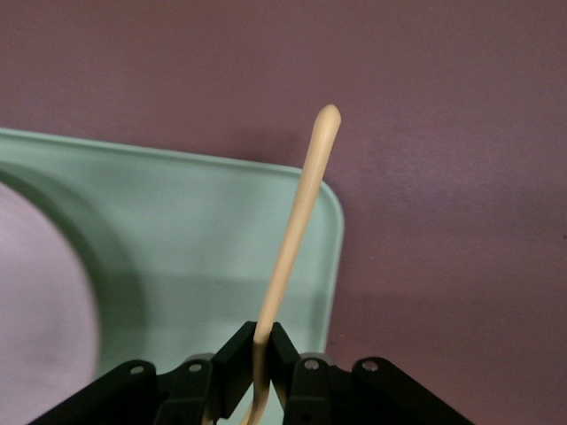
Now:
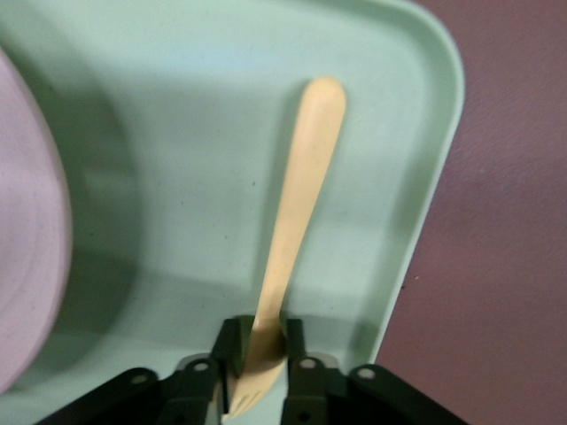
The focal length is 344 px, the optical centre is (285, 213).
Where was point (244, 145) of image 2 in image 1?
[207, 259]
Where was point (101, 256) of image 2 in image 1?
[117, 342]
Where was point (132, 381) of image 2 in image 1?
on the gripper
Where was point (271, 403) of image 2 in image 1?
out of view
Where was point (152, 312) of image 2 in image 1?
hidden
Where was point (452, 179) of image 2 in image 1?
[351, 264]
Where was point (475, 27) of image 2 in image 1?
[347, 169]
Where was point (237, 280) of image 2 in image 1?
[212, 349]
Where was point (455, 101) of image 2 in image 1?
[339, 218]
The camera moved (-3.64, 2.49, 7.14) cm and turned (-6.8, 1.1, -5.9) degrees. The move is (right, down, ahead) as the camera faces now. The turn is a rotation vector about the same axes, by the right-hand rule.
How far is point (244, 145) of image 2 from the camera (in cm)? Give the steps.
In image 1: (207, 259)
Lens distortion: small
Without the rotation = (207, 259) rotated by (6.8, -1.1, 5.9) degrees = (198, 210)
Parallax in y = 210 - 145 = 65 px
Pixels from centre = 210 - 213 = -3 px
Depth = (focal length · move down - pixels from centre · move ahead) / parallax = (344 · 2.49 - (-3) · 7.14) / 65 = (856.56 - (-21.42)) / 65 = 877.98 / 65 = 13.5 cm
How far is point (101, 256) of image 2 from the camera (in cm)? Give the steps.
In image 1: (117, 342)
Lens distortion: small
Without the rotation = (117, 342) rotated by (6.8, -1.1, 5.9) degrees = (104, 281)
Parallax in y = 281 - 256 = 25 px
Pixels from centre = 281 - 213 = 68 px
Depth = (focal length · move down - pixels from centre · move ahead) / parallax = (344 · 2.49 - 68 · 7.14) / 25 = (856.56 - 485.52) / 25 = 371.04 / 25 = 14.8 cm
